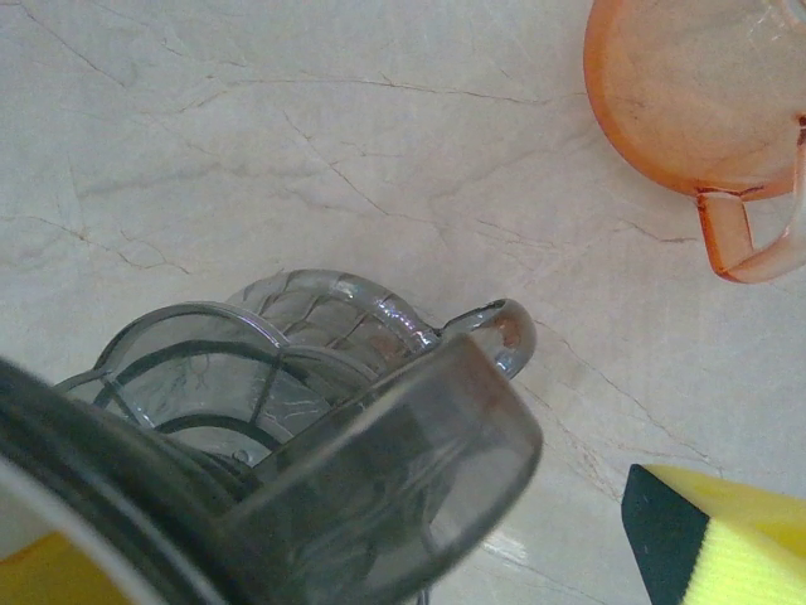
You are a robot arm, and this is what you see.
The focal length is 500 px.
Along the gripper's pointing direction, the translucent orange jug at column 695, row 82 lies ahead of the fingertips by 13.3 centimeters.
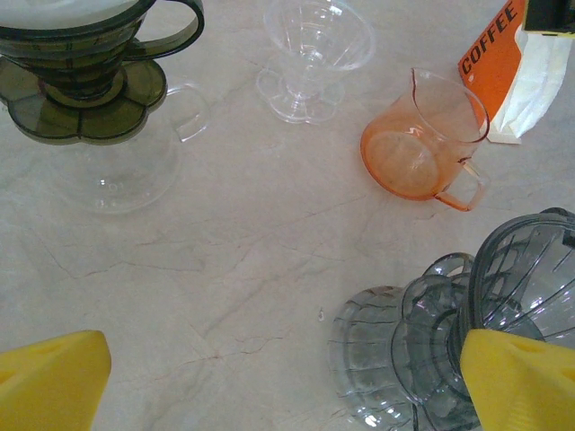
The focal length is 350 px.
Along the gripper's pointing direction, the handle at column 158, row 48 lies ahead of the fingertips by 15.9 centimeters.
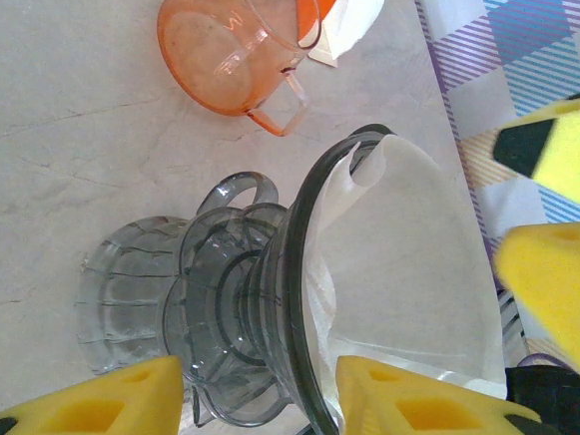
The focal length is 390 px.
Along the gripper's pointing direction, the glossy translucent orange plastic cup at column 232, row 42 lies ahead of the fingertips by 30.5 centimeters.
